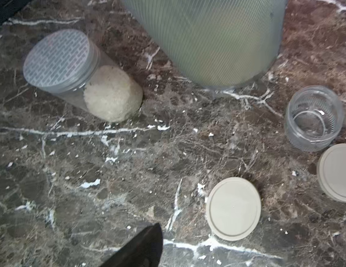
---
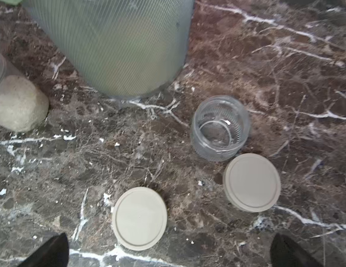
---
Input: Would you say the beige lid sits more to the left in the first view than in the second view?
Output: No
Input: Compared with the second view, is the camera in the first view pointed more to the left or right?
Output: Left
